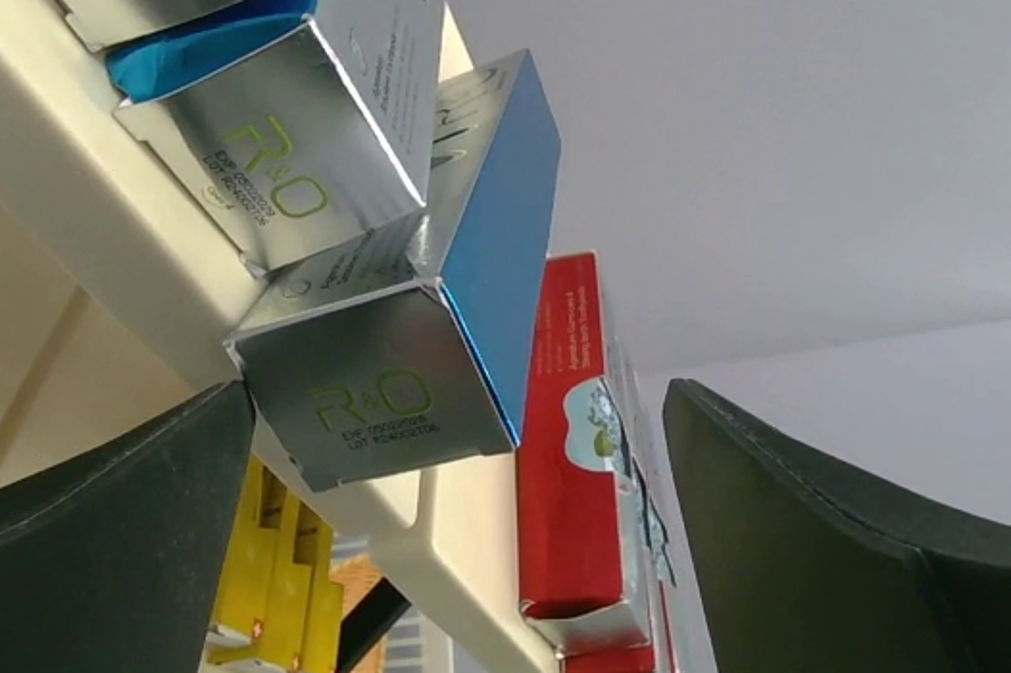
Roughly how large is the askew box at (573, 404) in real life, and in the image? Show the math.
Physical size ≈ 19.3 cm
Endpoints: (566, 257), (587, 650)
Size in pixels = sqrt((587 - 566)^2 + (650 - 257)^2) = 394 px
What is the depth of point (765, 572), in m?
0.092
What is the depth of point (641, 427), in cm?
42.2
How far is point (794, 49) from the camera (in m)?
0.508
